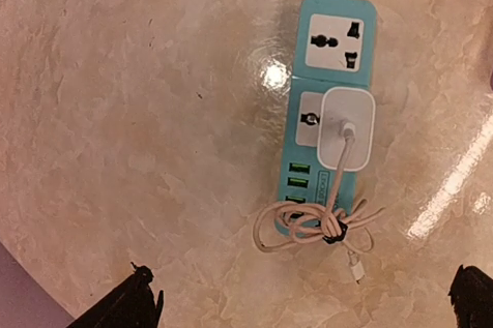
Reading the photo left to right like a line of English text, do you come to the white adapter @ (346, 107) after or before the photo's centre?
after
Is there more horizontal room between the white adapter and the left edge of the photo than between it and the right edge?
yes
